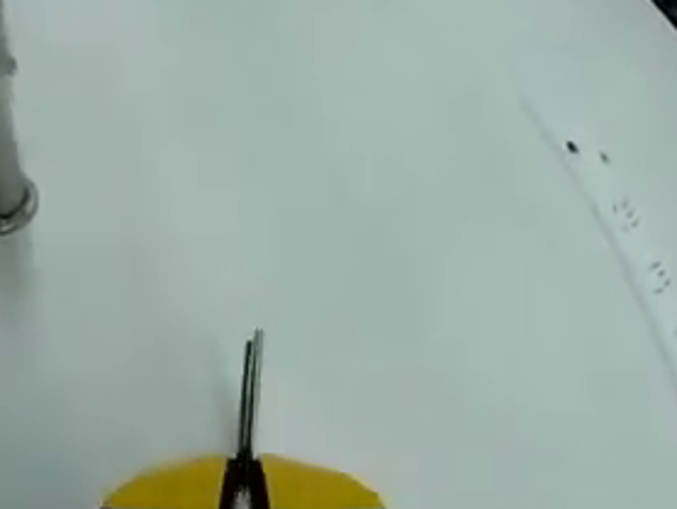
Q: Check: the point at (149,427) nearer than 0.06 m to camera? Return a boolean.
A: false
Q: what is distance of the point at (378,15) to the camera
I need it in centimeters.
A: about 28.5 cm
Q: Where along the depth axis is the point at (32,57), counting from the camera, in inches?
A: about 7.2 in
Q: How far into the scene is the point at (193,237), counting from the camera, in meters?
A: about 0.172 m
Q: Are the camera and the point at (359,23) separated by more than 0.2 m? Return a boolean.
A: true
